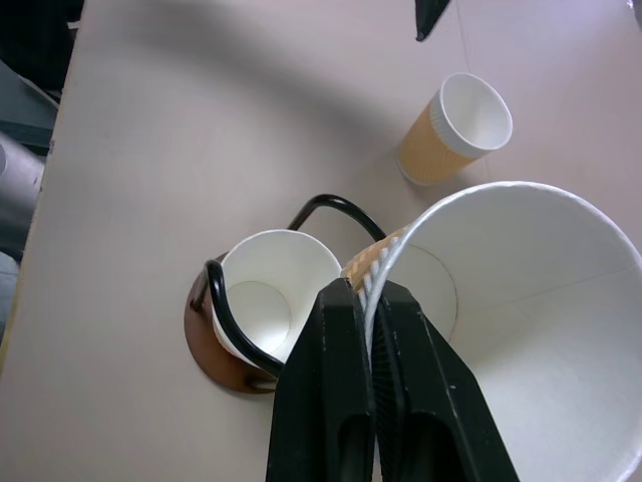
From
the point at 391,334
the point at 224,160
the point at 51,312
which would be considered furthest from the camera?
the point at 224,160

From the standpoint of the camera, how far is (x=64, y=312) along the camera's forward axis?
0.247 meters

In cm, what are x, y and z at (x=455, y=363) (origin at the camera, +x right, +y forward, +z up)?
(2.3, 6.6, -2.0)

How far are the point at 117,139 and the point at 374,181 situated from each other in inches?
8.51

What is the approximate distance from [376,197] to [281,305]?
0.459 feet

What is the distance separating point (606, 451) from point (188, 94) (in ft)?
1.107

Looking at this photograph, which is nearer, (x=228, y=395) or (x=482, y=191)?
(x=482, y=191)

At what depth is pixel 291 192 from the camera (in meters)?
0.331

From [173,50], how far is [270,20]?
105mm

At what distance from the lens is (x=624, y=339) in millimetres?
92

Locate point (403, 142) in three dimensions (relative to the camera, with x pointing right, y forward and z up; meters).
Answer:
(0.082, 0.367, 0.093)

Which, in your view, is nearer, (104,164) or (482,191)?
(482,191)

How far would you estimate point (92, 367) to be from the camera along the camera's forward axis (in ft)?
0.795

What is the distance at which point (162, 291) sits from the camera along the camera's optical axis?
27.0 centimetres

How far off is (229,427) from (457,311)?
0.182 metres

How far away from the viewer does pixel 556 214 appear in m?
0.084

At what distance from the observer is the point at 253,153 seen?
1.082 ft

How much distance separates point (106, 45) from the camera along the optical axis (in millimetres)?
314

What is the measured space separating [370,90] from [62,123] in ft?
0.897

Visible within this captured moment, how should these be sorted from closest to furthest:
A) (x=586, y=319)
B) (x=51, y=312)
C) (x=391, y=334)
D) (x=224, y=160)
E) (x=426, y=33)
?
1. (x=391, y=334)
2. (x=586, y=319)
3. (x=426, y=33)
4. (x=51, y=312)
5. (x=224, y=160)

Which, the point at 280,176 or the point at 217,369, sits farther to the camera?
the point at 280,176

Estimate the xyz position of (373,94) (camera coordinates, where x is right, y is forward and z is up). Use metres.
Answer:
(0.059, 0.398, 0.149)

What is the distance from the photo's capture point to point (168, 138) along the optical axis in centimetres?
30.8
